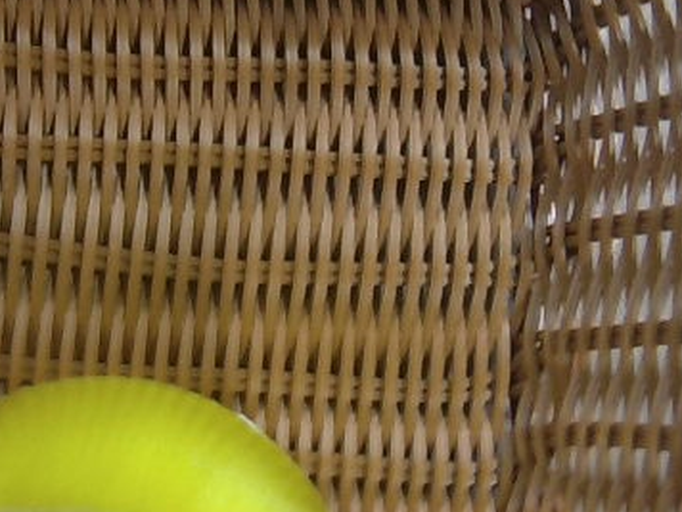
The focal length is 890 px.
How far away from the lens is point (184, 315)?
7.76 inches

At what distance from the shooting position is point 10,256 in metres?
0.19

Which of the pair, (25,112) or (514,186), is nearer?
(25,112)

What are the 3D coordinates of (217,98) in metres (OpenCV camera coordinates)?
(-0.028, -0.035, 0.197)

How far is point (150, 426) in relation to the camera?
0.453 ft

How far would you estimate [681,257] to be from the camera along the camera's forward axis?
0.601ft

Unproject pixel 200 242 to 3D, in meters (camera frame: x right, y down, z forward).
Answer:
(-0.032, -0.003, 0.199)

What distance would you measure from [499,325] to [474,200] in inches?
1.15

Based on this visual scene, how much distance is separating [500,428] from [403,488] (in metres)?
0.03

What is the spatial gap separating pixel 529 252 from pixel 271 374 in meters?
0.07

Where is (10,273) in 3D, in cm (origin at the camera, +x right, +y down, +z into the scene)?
(-7.1, 0.4, 18.7)

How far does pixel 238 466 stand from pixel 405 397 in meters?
0.07

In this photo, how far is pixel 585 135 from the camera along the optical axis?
20.4 cm

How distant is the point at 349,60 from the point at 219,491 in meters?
0.11

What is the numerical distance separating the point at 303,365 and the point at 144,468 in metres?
0.07

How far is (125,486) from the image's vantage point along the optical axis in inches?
5.01

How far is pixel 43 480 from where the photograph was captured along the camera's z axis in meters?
0.12

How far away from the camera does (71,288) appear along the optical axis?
0.19m

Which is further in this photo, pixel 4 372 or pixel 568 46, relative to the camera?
pixel 568 46

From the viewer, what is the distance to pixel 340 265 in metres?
0.20
